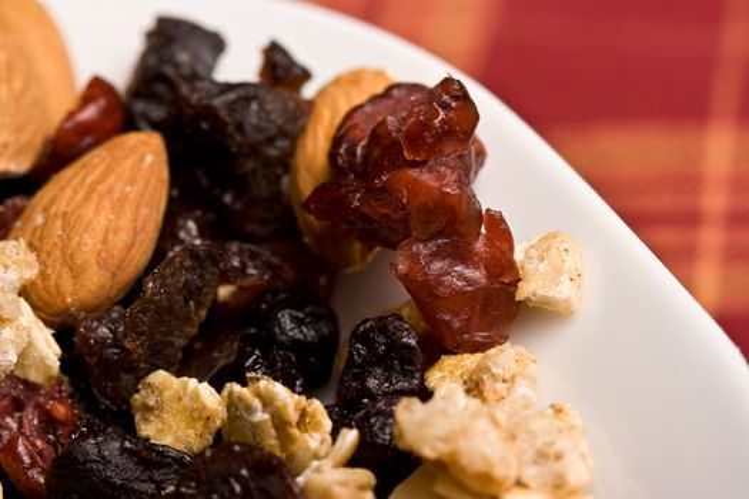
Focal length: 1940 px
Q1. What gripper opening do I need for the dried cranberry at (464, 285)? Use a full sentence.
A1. The physical width of the dried cranberry at (464, 285) comes out to 1.2 cm.

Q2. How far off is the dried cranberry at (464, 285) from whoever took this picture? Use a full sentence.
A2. The camera sees the dried cranberry at (464, 285) at a depth of 19.6 cm.

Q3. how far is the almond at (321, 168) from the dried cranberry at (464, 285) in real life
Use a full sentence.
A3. A straight line from the dried cranberry at (464, 285) to the almond at (321, 168) would be 2.6 cm long.

